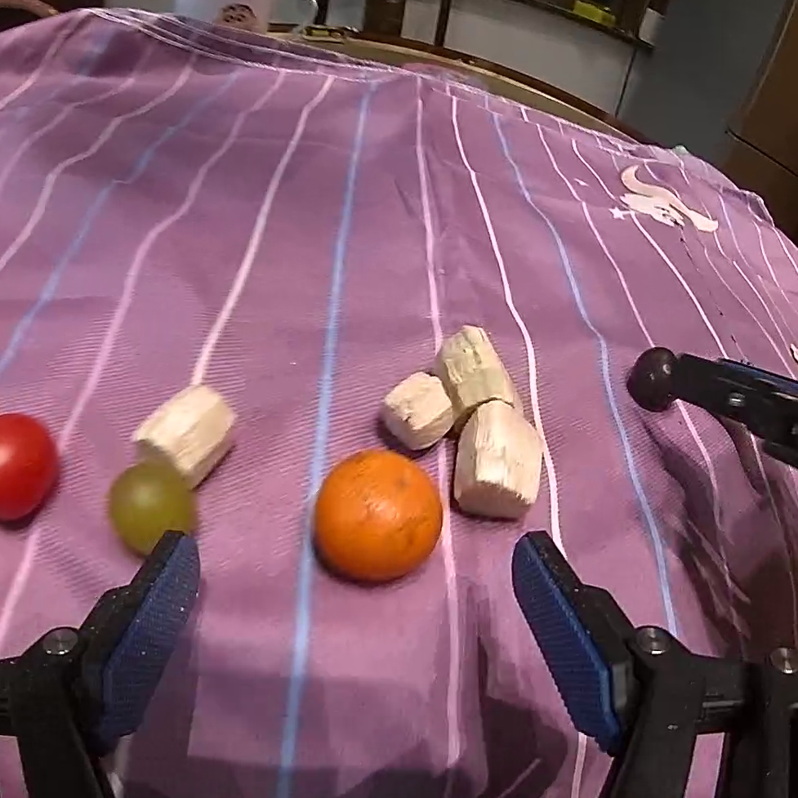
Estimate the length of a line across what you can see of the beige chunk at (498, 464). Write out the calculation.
True span ≈ 3.7 cm
Edge pixels: (492, 517), (506, 403)
Span in pixels = √((506 - 492)² + (517 - 403)²) = 115 px
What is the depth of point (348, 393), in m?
0.181
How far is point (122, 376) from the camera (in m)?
0.168
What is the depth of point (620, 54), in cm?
126.5
